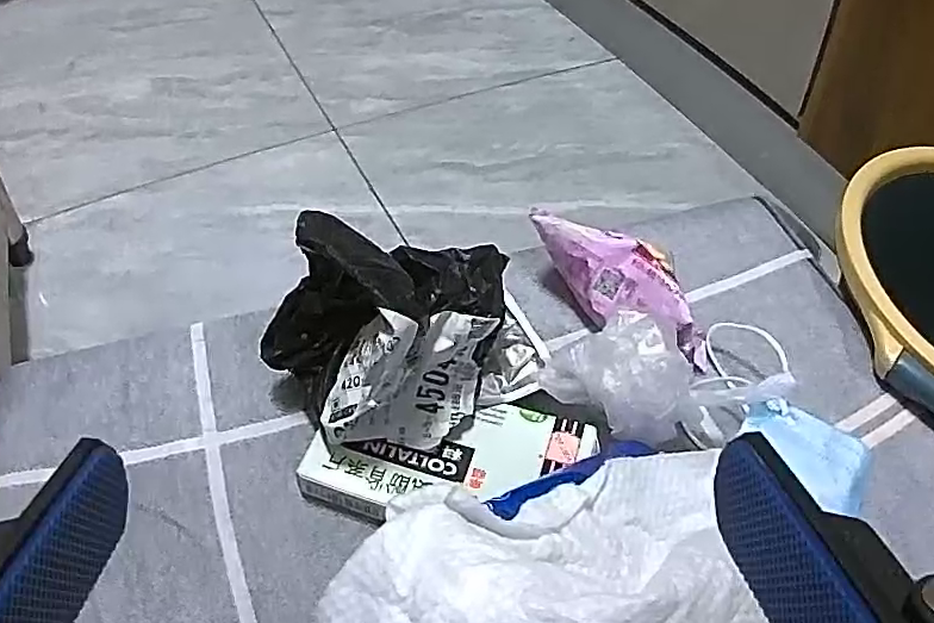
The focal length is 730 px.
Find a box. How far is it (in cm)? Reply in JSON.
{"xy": [498, 450], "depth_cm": 33.3}
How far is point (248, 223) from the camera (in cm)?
81.0
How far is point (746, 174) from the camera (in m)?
0.866
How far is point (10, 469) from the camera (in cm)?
33.3
